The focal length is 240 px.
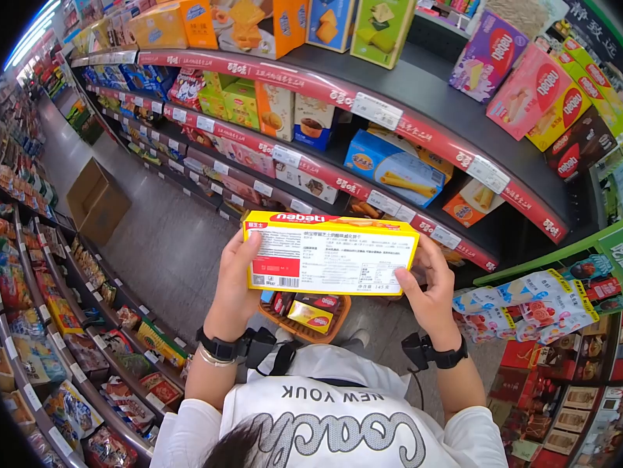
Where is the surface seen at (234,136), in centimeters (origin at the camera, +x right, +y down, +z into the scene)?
(-22.2, -27.6, 61.9)

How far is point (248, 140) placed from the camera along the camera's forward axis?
0.611m

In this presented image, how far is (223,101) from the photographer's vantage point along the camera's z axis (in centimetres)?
54.1

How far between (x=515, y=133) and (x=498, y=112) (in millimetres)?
58

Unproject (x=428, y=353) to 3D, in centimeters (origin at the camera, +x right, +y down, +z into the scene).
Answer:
(17.3, 18.2, 29.9)

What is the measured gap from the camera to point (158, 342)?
112.9cm

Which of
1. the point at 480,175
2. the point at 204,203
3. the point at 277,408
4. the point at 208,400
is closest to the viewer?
the point at 277,408

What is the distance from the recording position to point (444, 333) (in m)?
0.264

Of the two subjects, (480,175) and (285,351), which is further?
(285,351)

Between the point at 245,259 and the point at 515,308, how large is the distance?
0.795m

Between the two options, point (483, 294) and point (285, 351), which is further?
point (483, 294)

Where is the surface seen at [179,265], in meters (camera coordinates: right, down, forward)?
(-0.941, 0.223, 1.519)

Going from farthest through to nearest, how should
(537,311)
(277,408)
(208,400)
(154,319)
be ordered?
(154,319), (537,311), (208,400), (277,408)

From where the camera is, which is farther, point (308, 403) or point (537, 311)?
point (537, 311)

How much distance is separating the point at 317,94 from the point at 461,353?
46.4 cm

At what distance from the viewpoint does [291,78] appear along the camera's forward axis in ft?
1.169

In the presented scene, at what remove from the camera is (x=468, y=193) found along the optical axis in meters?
0.448

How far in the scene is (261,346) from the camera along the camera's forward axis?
30.2 centimetres

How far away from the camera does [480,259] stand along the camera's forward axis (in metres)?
0.519

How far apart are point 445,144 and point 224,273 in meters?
0.366

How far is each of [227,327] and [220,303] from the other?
1.34 inches

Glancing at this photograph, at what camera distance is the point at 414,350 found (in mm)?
306

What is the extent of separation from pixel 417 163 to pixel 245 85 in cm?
46.6
